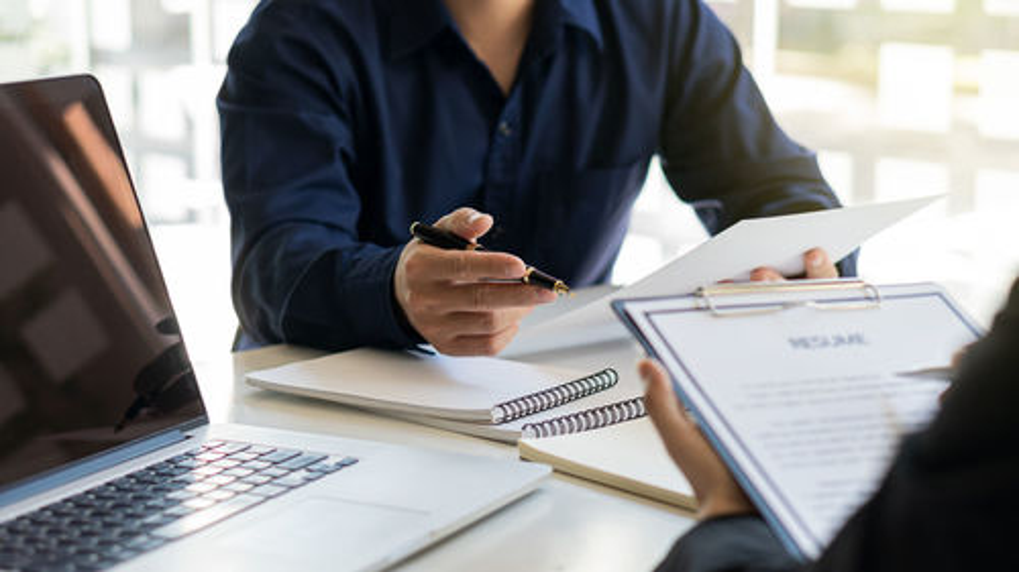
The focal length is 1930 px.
How far do you reckon the shirt cuff at pixel (349, 304) is from the document page at pixel (724, 265)? Use a full sentence. A string stretched from the shirt cuff at pixel (349, 304) to the document page at pixel (724, 265) would measure 1 foot.
Please estimate how far the spiral notebook at pixel (459, 393) lies from the clipboard at pixel (803, 385). Use a full sentence. The distance from the spiral notebook at pixel (459, 393) to the clipboard at pixel (803, 385) is 1 foot.
Depth estimate for the document page at pixel (724, 265), please. Use a full sentence. The camera sees the document page at pixel (724, 265) at a depth of 4 feet.
How much distance separates the camera from the shirt cuff at pixel (349, 304)? Use a full sentence. The distance between the camera and the shirt cuff at pixel (349, 304) comes out to 4 feet.
Quick sanity check: the black pen at pixel (467, 245) more than 10 feet out from the camera? no
